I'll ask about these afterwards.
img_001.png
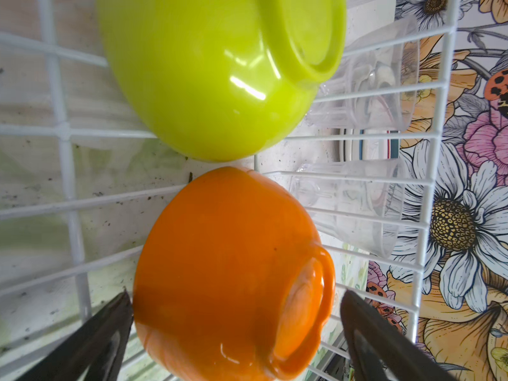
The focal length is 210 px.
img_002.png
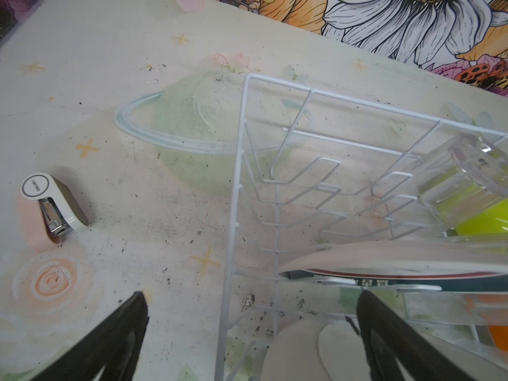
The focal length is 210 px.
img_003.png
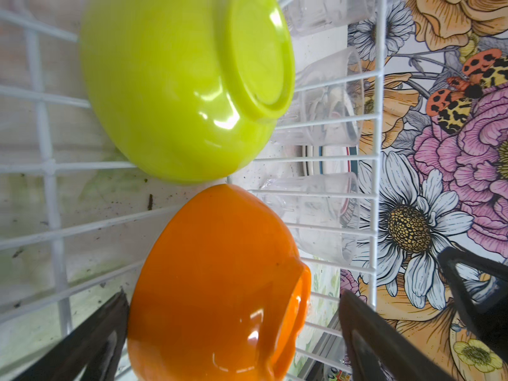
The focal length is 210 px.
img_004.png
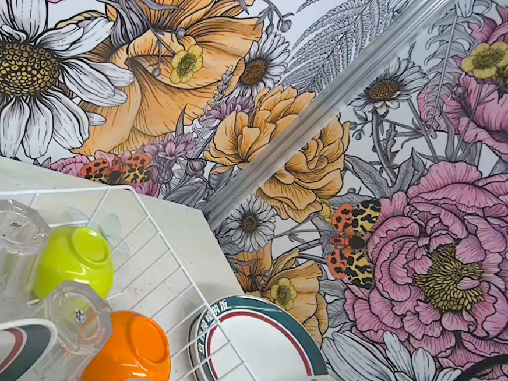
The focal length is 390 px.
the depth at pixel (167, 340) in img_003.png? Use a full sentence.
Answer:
Pixel (167, 340) in img_003.png lies at roughly 3.2 inches from the camera.
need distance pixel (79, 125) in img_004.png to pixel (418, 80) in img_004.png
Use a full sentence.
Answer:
The direct distance between pixel (79, 125) in img_004.png and pixel (418, 80) in img_004.png works out to 24.1 inches.
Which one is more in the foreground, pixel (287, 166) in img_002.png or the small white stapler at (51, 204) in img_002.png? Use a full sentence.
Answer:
Between pixel (287, 166) in img_002.png and the small white stapler at (51, 204) in img_002.png, the one that comes first in depth is the small white stapler at (51, 204) in img_002.png.
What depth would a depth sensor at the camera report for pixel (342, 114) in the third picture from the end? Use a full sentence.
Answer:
From the look of it, pixel (342, 114) in the third picture from the end is 13.8 inches from the camera.
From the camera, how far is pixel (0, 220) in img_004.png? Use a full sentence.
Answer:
The distance from the camera to pixel (0, 220) in img_004.png comes out to 12.2 inches.
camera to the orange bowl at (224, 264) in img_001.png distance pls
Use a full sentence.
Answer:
The distance from the camera to the orange bowl at (224, 264) in img_001.png is 3.3 inches.
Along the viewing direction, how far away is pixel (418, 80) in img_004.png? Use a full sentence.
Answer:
The picture puts pixel (418, 80) in img_004.png at a depth of 32.3 inches.
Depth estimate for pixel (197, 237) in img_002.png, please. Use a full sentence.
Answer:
The z-distance from the camera to pixel (197, 237) in img_002.png is 9.4 inches.
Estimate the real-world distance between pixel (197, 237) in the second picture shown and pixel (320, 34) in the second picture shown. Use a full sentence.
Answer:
The Euclidean distance from pixel (197, 237) in the second picture shown to pixel (320, 34) in the second picture shown measures 17.7 inches.
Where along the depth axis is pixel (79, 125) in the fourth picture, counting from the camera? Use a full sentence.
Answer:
Seen from the camera, pixel (79, 125) in the fourth picture lies at a depth of 22.9 inches.
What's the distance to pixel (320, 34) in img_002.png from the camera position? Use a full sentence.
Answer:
The picture puts pixel (320, 34) in img_002.png at a depth of 17.1 inches.
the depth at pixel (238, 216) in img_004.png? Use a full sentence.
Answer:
The picture puts pixel (238, 216) in img_004.png at a depth of 37.8 inches.
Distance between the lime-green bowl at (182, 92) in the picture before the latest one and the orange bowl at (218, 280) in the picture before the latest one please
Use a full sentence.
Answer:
The distance from the lime-green bowl at (182, 92) in the picture before the latest one to the orange bowl at (218, 280) in the picture before the latest one is 2.7 inches.
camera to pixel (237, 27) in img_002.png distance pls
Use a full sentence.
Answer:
The z-distance from the camera to pixel (237, 27) in img_002.png is 14.8 inches.
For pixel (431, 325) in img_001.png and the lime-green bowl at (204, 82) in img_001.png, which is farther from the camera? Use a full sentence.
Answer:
Between the lime-green bowl at (204, 82) in img_001.png and pixel (431, 325) in img_001.png, the one that lies farther from the camera is pixel (431, 325) in img_001.png.
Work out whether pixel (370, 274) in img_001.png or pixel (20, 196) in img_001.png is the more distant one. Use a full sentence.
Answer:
Of pixel (370, 274) in img_001.png and pixel (20, 196) in img_001.png, the more remote from the camera is pixel (370, 274) in img_001.png.
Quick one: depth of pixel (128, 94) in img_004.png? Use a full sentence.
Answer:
The depth of pixel (128, 94) in img_004.png is 23.4 inches.
